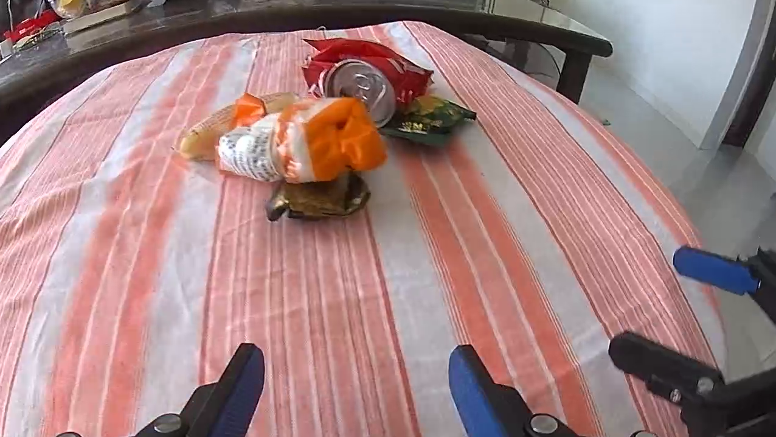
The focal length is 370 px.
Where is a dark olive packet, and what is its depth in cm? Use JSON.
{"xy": [318, 197], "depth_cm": 17.8}
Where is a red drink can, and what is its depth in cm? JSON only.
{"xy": [364, 88], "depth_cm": 23.7}
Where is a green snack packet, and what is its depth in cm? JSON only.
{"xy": [428, 118], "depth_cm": 24.9}
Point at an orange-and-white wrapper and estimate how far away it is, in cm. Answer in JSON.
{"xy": [306, 146], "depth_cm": 16.1}
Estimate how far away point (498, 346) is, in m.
0.151
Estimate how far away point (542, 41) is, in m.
0.533
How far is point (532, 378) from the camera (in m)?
0.140
